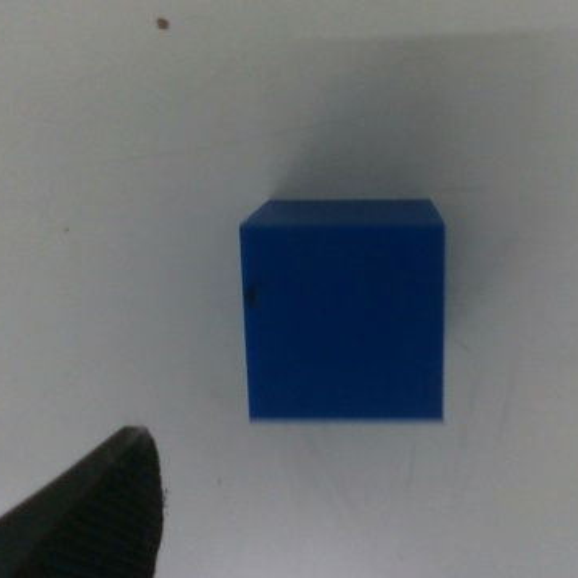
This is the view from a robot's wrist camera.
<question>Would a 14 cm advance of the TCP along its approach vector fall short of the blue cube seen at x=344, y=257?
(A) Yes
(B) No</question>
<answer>(B) No</answer>
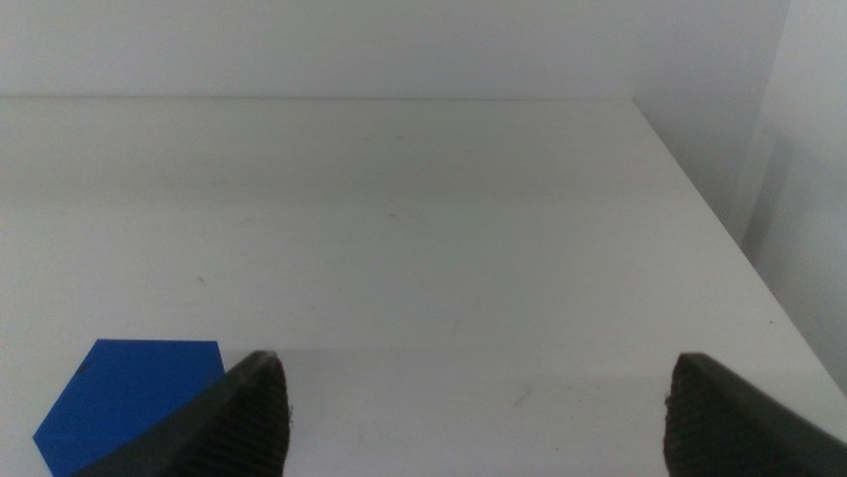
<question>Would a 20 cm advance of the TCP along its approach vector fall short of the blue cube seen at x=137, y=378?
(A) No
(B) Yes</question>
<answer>(A) No</answer>
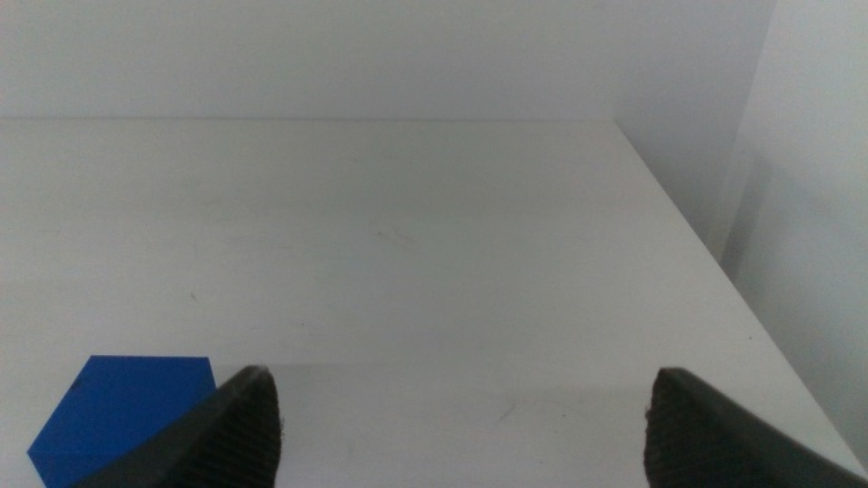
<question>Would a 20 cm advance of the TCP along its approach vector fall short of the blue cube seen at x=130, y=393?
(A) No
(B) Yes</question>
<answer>(A) No</answer>
